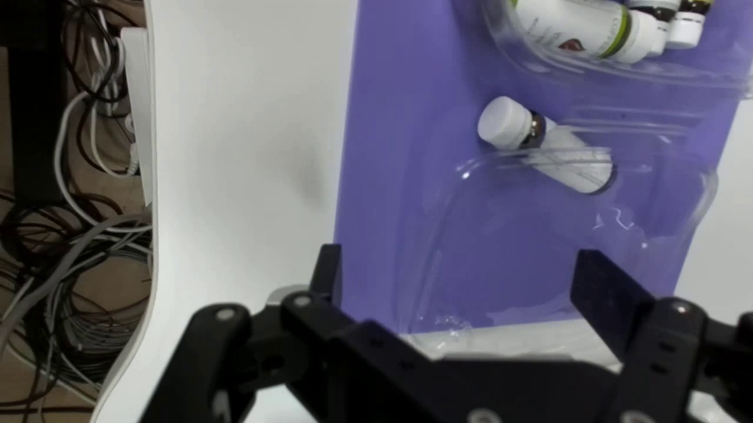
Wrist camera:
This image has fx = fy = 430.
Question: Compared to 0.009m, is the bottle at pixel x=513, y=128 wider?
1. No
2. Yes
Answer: 2. Yes

